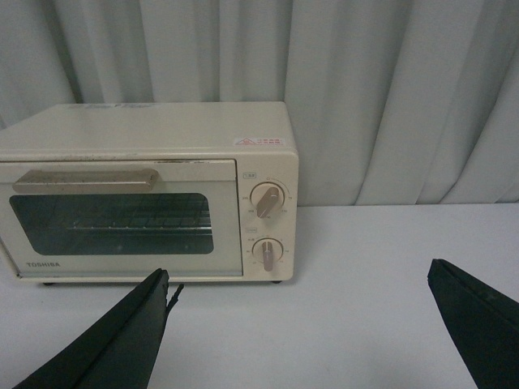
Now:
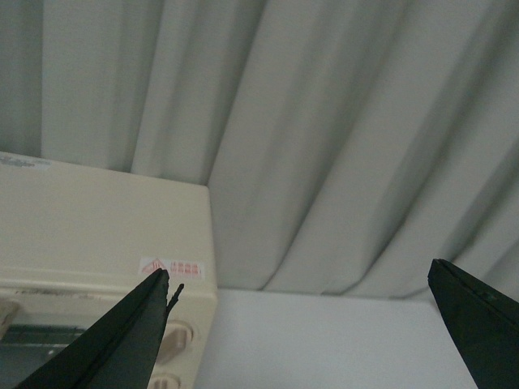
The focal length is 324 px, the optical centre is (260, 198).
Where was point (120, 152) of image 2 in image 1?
[209, 85]
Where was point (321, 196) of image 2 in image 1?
[393, 88]
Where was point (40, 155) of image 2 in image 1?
[153, 100]
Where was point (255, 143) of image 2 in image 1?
[319, 49]
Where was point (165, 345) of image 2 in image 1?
[263, 203]
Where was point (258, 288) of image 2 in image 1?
[350, 203]
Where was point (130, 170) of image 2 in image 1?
[219, 99]
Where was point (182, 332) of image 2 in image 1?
[275, 189]
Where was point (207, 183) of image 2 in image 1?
[283, 100]
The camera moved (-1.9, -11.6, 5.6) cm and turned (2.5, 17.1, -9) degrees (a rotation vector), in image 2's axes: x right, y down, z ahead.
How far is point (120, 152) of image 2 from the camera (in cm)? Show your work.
Same point in image 1: (209, 85)
Lens distortion: small
Without the rotation = (209, 85) rotated by (-2.5, -17.1, 9) degrees = (123, 76)
Parallax in y = 76 - 152 = -76 px
Pixels from centre = 76 - 198 = -122 px
Depth = (focal length * move down - pixels from centre * move ahead) / parallax = (324 * (-11.6) - (-122) * 5.6) / (-76) = (-3758.4 - (-683.2)) / (-76) = -3075.2 / (-76) = 40.5 cm
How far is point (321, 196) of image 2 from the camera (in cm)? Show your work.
Same point in image 1: (393, 88)
Lens distortion: small
Without the rotation = (393, 88) rotated by (-2.5, -17.1, 9) degrees = (302, 124)
Parallax in y = 124 - 196 = -72 px
Pixels from centre = 124 - 198 = -74 px
Depth = (focal length * move down - pixels from centre * move ahead) / parallax = (324 * (-11.6) - (-74) * 5.6) / (-72) = (-3758.4 - (-414.4)) / (-72) = -3344 / (-72) = 46.4 cm
